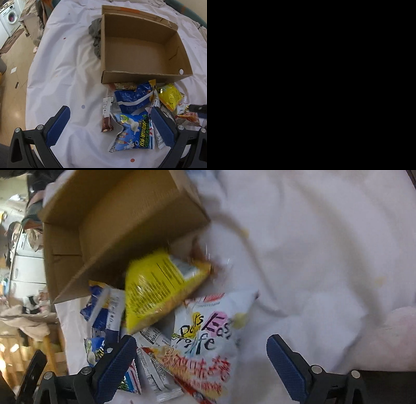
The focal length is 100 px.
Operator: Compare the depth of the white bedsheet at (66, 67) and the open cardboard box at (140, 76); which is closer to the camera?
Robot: open cardboard box
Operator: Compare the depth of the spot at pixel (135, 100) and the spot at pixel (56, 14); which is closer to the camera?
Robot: spot at pixel (135, 100)
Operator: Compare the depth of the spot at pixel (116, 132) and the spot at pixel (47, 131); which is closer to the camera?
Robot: spot at pixel (47, 131)
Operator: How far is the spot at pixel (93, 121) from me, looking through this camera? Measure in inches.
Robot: 8.8
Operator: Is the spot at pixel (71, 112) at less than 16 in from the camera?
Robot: yes
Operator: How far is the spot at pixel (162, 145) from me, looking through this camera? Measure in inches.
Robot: 6.9
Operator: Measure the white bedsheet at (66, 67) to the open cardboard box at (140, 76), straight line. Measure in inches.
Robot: 8.8
